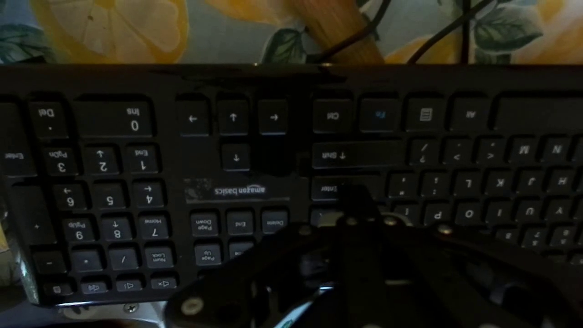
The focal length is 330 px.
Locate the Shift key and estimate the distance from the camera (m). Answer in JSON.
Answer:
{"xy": [357, 155], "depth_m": 0.177}

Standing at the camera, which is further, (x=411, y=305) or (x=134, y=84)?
(x=134, y=84)

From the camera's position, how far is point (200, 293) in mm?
88

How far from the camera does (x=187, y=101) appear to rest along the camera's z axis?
15.7cm

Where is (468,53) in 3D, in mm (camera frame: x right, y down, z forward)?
(96, -62, 184)

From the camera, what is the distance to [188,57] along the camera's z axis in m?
0.180

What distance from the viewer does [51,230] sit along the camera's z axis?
0.175 metres

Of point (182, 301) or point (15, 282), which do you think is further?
point (15, 282)

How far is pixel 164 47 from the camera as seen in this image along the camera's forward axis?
0.578ft

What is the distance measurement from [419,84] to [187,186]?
0.130 meters

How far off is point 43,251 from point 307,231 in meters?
0.153

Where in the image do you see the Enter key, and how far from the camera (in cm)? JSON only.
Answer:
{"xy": [325, 188], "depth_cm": 18.2}

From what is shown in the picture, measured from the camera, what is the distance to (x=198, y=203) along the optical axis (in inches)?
7.09

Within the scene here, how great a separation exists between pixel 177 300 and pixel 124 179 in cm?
10.7

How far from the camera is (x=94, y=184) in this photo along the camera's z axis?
169 millimetres

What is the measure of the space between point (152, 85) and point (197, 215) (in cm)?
7.0

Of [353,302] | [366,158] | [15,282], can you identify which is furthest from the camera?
[15,282]

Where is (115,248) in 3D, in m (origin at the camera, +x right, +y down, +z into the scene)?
(-0.097, 0.045, 0.183)

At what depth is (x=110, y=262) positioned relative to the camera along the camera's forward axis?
0.186m
